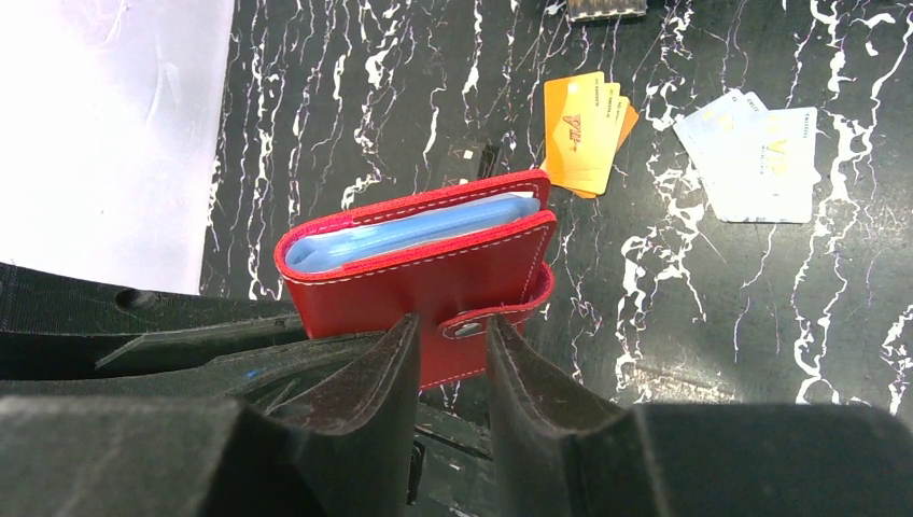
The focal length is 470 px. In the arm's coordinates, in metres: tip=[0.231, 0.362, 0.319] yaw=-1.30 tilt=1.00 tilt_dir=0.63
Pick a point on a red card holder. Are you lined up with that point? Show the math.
Red card holder: at (464, 279)
Going straight down, the gripper lands at: (463, 320)
Error right in the image ≈ 0.008 m
Error up in the image ≈ 0.013 m
Image right, in the arm's axes = (cos(yaw), sin(yaw)) = (cos(-1.30), sin(-1.30)) = (0.267, -0.964)
Image up, in the arm's axes = (-sin(yaw), cos(yaw)) = (0.964, 0.267)
Move = error right × image right + error up × image up = 0.008 × (0.267, -0.964) + 0.013 × (0.964, 0.267) = (0.015, -0.004) m
New position = tip + move = (0.231, 0.362) + (0.015, -0.004) = (0.246, 0.358) m
Distance to move = √(0.015² + (-0.004)²) = 0.016 m
Lined up (within 0.02 m)? 0.016 < 0.02, so yes
